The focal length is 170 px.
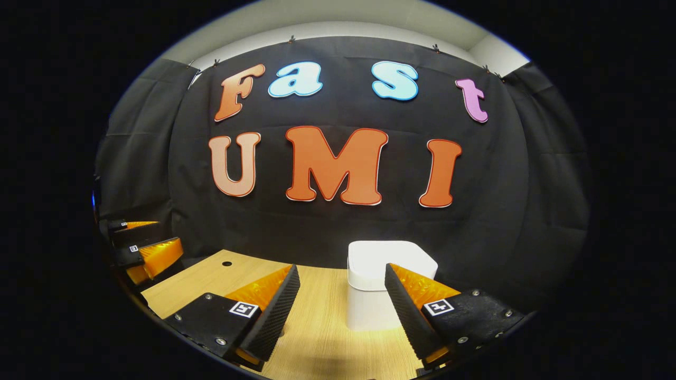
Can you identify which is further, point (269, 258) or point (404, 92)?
point (269, 258)

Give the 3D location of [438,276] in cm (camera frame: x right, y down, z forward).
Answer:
(52.8, 49.1, 67.8)

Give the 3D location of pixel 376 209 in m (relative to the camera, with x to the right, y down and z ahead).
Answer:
(0.139, 0.063, 0.610)

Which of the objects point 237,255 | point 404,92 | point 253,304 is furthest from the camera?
point 237,255

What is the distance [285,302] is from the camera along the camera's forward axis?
0.303 feet

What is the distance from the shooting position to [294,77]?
1.674 ft

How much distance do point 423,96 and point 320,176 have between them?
0.547 metres

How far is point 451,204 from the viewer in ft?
1.935

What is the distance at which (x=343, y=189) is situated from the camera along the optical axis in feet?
1.955

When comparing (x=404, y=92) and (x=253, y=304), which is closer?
(x=253, y=304)

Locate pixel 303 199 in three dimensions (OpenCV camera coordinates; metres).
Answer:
(-0.129, 0.021, 0.610)

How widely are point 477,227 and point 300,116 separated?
94.2 centimetres

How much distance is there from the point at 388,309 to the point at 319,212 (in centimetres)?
44.2

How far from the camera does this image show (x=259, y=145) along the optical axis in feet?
1.894

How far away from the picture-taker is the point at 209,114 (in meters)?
0.550

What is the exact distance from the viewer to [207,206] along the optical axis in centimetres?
65.2

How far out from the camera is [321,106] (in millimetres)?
536

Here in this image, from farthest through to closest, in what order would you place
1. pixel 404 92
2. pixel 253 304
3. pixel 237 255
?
pixel 237 255
pixel 404 92
pixel 253 304

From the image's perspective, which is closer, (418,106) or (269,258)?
(418,106)

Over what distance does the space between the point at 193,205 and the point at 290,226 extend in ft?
1.909

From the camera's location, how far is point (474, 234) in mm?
594

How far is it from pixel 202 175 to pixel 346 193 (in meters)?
0.693

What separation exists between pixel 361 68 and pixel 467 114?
506 millimetres
